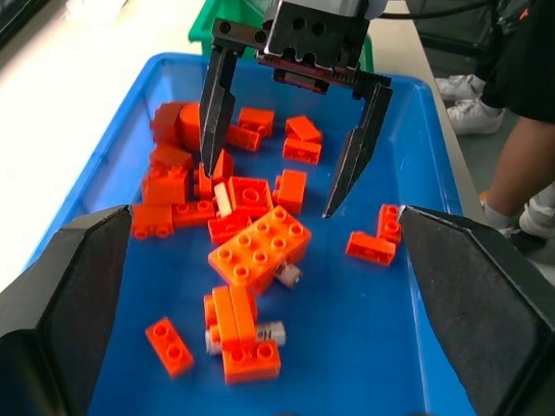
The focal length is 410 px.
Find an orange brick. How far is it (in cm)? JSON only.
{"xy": [170, 350], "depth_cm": 22.3}
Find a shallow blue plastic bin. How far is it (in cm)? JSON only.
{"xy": [363, 360], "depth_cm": 23.1}
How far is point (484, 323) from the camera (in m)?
0.067
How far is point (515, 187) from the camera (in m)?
0.981
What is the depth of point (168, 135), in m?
0.326
